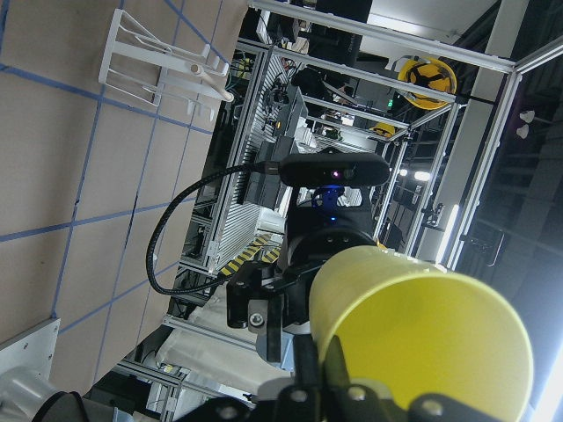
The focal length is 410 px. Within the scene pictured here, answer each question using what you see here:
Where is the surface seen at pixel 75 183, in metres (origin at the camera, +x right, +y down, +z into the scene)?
(-0.379, -0.053, 0.741)

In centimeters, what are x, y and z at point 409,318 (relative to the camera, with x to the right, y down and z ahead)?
(6.0, 5.0, 19.4)

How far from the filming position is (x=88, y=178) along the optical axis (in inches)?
30.59

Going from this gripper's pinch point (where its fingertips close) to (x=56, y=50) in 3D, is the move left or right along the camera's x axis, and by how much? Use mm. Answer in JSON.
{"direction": "left", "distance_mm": 347}

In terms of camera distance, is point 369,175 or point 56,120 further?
point 56,120

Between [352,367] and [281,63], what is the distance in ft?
7.372

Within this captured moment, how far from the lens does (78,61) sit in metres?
0.653

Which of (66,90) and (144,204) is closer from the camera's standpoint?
(66,90)

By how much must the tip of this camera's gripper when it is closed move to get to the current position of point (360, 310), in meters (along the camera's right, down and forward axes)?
(0.025, -0.009, 0.041)

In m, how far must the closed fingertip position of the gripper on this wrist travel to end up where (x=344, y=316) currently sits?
0.036

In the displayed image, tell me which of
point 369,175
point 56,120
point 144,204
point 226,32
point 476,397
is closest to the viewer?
point 476,397

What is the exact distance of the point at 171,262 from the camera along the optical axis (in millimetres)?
1418

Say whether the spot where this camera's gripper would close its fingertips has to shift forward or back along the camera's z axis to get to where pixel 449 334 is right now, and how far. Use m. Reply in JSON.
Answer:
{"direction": "forward", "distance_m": 0.020}

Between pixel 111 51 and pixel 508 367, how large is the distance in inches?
29.68

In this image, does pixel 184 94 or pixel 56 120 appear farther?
pixel 184 94

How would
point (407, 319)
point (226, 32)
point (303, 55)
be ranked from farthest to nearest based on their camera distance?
point (303, 55) → point (226, 32) → point (407, 319)

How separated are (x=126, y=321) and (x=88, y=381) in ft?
0.597

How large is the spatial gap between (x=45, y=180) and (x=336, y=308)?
0.662 m

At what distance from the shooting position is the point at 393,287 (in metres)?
0.194

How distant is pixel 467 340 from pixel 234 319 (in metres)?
0.129

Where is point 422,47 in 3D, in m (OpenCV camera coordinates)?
(0.455, -0.541, 1.337)

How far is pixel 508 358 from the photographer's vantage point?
15.5cm

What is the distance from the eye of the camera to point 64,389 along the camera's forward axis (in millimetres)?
933

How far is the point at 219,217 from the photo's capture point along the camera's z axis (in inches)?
82.01

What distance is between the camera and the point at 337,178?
0.318m

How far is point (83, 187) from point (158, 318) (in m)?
0.819

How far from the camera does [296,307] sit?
24.5 centimetres
